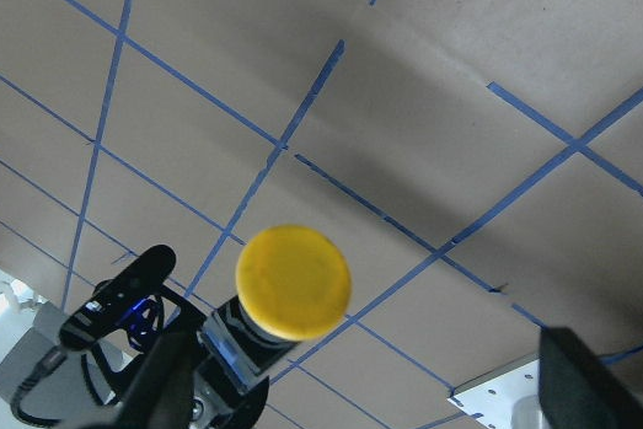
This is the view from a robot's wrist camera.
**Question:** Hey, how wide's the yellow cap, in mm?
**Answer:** Roughly 55 millimeters.

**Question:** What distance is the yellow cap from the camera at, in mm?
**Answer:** Roughly 268 millimeters.

